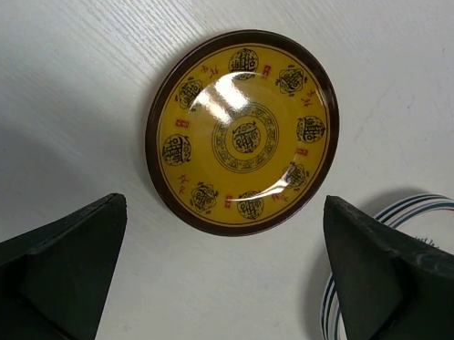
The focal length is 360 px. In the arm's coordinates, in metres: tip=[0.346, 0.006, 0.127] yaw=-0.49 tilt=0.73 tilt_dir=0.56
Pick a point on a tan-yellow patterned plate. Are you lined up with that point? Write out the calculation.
Tan-yellow patterned plate: at (242, 132)
Going straight down, the gripper lands at: (164, 150)
Offset right in the picture ~ 0.060 m
Offset up in the picture ~ 0.007 m
Picture right, in the arm's axes = (cos(yaw), sin(yaw)) = (cos(-0.49), sin(-0.49)) = (0.882, -0.471)
Picture up, in the arm's axes = (-sin(yaw), cos(yaw)) = (0.471, 0.882)
Move = offset right * picture right + offset up * picture up = 0.060 * (0.882, -0.471) + 0.007 * (0.471, 0.882) = (0.056, -0.022) m
Target = tip + move = (0.346, 0.006) + (0.056, -0.022) = (0.402, -0.016) m
Distance to move = sqrt(0.056**2 + (-0.022)**2) = 0.060 m
Lined up (within 0.02 m)? 0.060 >= 0.02, so no
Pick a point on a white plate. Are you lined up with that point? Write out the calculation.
White plate: at (443, 214)
Going straight down, the gripper lands at: (164, 150)
Offset right in the picture ~ 0.254 m
Offset up in the picture ~ -0.080 m
Picture right, in the arm's axes = (cos(yaw), sin(yaw)) = (cos(-0.49), sin(-0.49)) = (0.882, -0.471)
Picture up, in the arm's axes = (-sin(yaw), cos(yaw)) = (0.471, 0.882)
Move = offset right * picture right + offset up * picture up = 0.254 * (0.882, -0.471) + (-0.080) * (0.471, 0.882) = (0.186, -0.190) m
Target = tip + move = (0.346, 0.006) + (0.186, -0.190) = (0.532, -0.184) m
Distance to move = sqrt(0.186**2 + (-0.190)**2) = 0.266 m
Lined up (within 0.02 m)? 0.266 >= 0.02, so no
